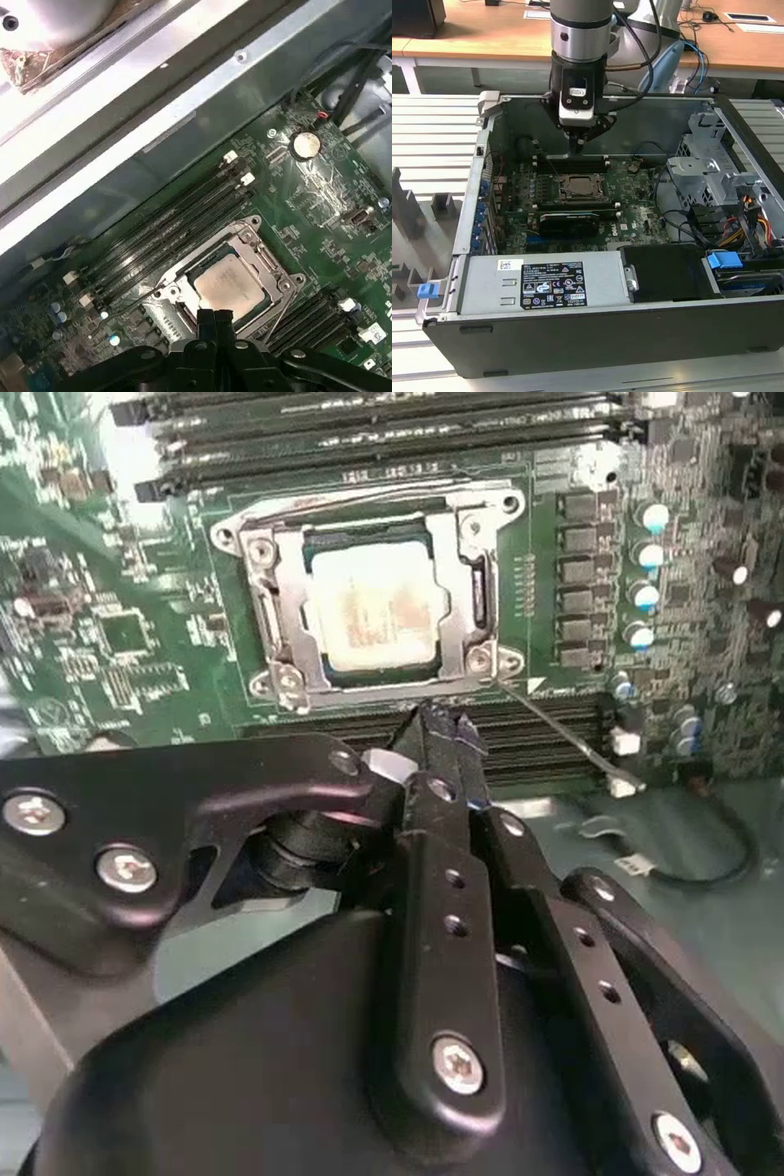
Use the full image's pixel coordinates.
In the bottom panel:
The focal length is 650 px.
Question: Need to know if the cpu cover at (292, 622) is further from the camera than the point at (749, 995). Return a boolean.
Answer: True

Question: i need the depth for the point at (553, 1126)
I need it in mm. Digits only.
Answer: 68

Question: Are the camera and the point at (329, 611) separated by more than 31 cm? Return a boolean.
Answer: False

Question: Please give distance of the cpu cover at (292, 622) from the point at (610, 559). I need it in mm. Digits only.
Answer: 110

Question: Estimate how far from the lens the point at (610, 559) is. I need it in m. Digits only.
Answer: 0.215

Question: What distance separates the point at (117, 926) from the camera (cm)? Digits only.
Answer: 6.5

